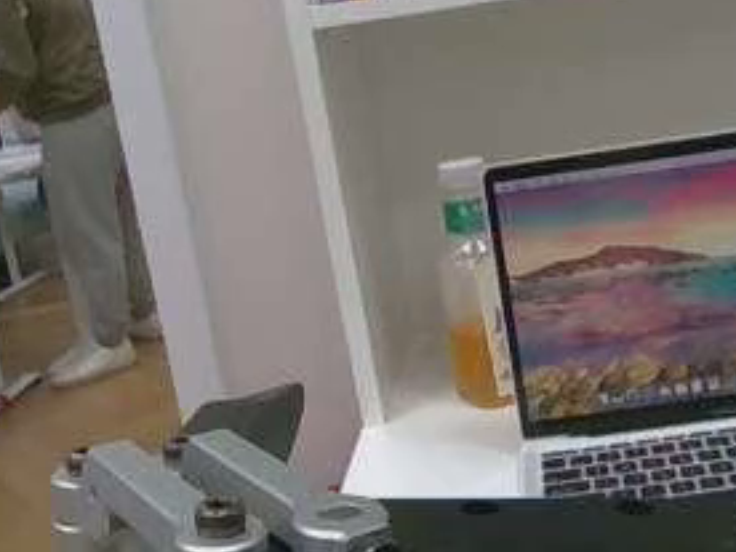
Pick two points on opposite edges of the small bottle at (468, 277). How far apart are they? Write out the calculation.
Physical span ≈ 20.4 cm
Edge pixels: (452, 160), (486, 406)
Apparent span = √((486 − 452)² + (406 − 160)²) = 248 px
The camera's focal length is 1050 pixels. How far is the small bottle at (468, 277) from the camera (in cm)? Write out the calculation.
Distance = focal length × physical span / apparent span = 1050 × 20.4 / 248 = 86.4 cm
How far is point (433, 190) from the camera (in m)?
1.066
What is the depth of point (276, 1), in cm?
105.0
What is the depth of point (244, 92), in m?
1.070
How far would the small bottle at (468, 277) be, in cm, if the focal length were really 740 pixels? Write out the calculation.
Distance = focal length × physical span / apparent span = 740 × 20.4 / 248 = 60.9 cm
